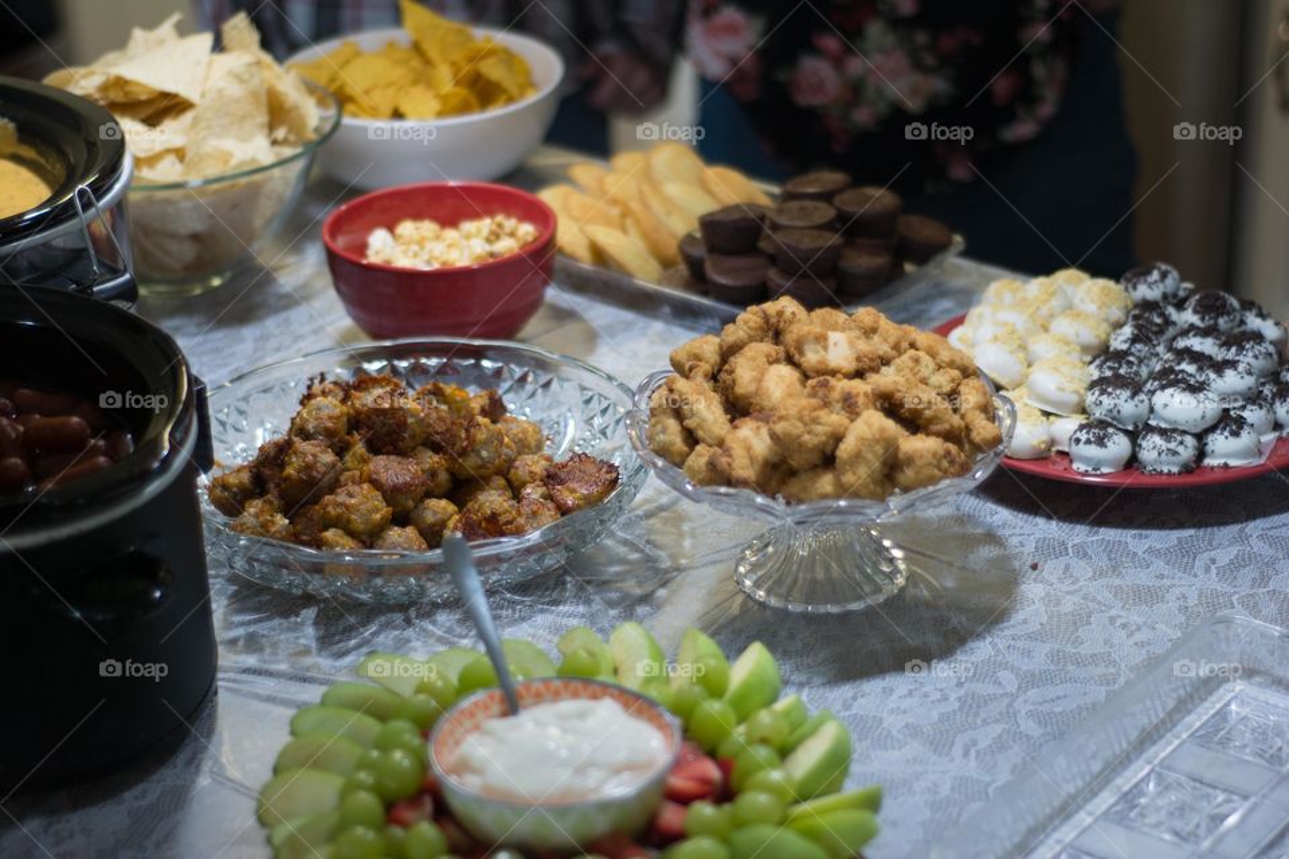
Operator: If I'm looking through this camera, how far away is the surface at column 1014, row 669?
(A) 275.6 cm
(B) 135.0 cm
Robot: B
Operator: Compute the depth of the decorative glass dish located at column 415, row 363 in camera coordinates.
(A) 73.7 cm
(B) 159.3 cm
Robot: B
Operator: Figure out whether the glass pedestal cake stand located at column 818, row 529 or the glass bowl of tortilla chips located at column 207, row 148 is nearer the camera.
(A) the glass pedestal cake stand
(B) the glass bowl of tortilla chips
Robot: A
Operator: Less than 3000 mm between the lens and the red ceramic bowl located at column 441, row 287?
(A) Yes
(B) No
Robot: A
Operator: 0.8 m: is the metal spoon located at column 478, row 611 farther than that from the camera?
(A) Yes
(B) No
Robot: A
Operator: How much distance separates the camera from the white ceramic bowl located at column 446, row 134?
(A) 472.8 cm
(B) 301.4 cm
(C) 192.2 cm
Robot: C
